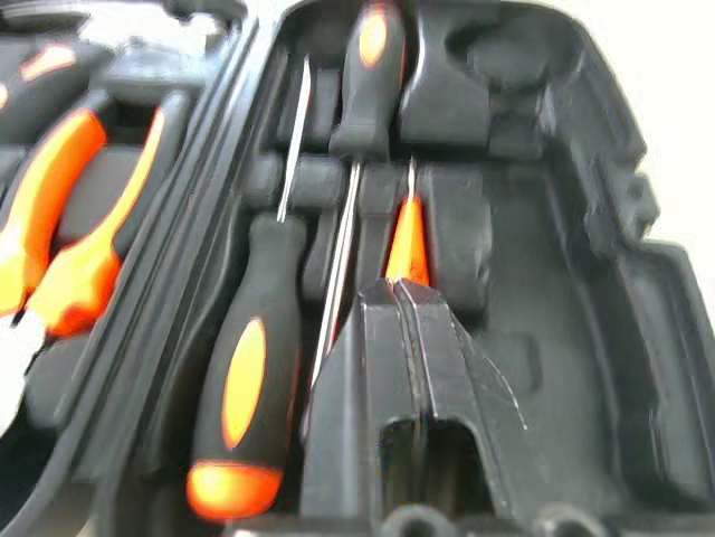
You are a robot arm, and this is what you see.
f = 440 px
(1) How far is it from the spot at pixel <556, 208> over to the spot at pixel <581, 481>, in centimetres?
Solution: approx. 9.2 centimetres
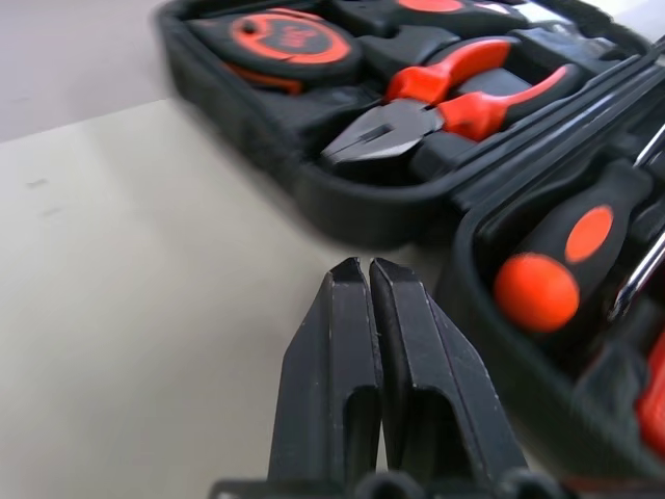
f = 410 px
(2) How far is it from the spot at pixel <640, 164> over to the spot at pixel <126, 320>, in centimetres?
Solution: approx. 18.4 centimetres
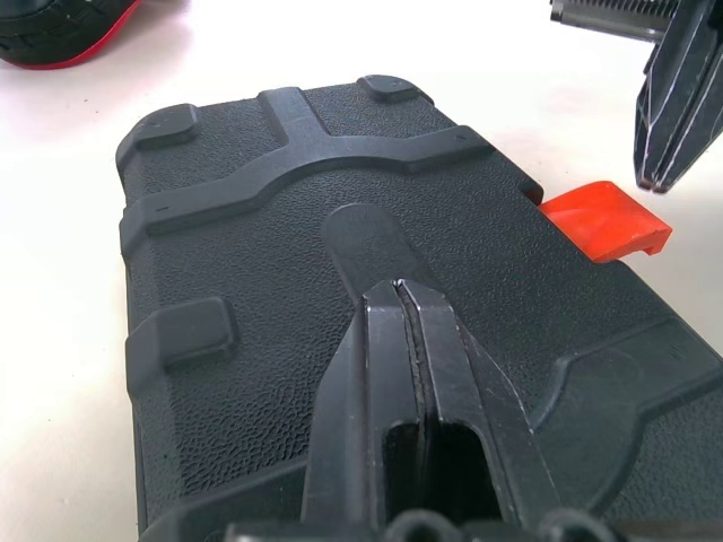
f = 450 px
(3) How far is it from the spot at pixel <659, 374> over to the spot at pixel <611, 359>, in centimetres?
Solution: approx. 1.1 centimetres
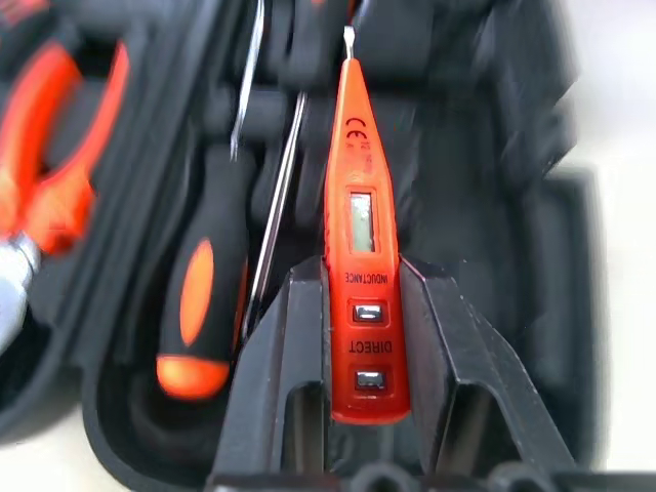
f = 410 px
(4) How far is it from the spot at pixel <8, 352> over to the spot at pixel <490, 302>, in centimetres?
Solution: approx. 15.1 centimetres
